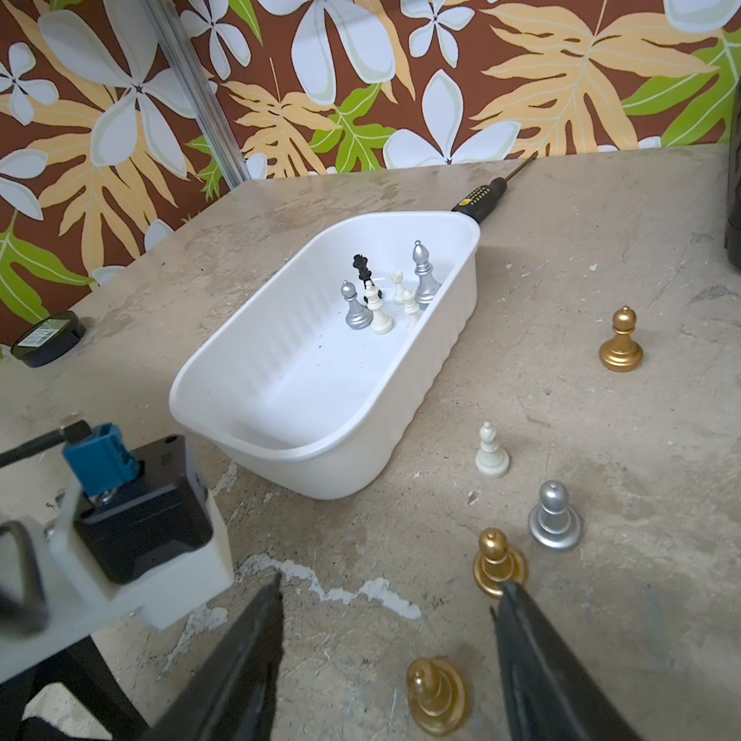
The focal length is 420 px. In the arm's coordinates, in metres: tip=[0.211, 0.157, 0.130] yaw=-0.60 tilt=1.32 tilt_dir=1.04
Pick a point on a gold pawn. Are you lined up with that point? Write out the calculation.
Gold pawn: at (435, 695)
Where the gripper would land, going straight down: (468, 725)
Error right in the picture ≈ -0.011 m
Error up in the picture ≈ 0.008 m
Picture right, in the arm's axes = (cos(yaw), sin(yaw)) = (cos(-0.60), sin(-0.60)) = (0.825, -0.565)
Picture up, in the arm's axes = (-sin(yaw), cos(yaw)) = (0.565, 0.825)
Move = error right × picture right + error up × picture up = -0.011 × (0.825, -0.565) + 0.008 × (0.565, 0.825) = (-0.005, 0.013) m
Goal = tip + move = (0.211, 0.157) + (-0.005, 0.013) = (0.206, 0.170) m
Distance to move = √((-0.005)² + 0.013²) = 0.014 m
Lined up (within 0.02 m)? 0.014 < 0.02, so yes
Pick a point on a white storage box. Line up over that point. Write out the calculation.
White storage box: at (297, 398)
Where the gripper would land, going straight down: (468, 725)
Error right in the picture ≈ -0.111 m
Error up in the picture ≈ 0.203 m
Picture right, in the arm's axes = (cos(yaw), sin(yaw)) = (cos(-0.60), sin(-0.60)) = (0.825, -0.565)
Picture up, in the arm's axes = (-sin(yaw), cos(yaw)) = (0.565, 0.825)
Move = error right × picture right + error up × picture up = -0.111 × (0.825, -0.565) + 0.203 × (0.565, 0.825) = (0.023, 0.230) m
Goal = tip + move = (0.211, 0.157) + (0.023, 0.230) = (0.234, 0.387) m
Distance to move = √(0.023² + 0.230²) = 0.231 m
Lined up to begin with (within 0.02 m)? 0.231 ≥ 0.02, so no
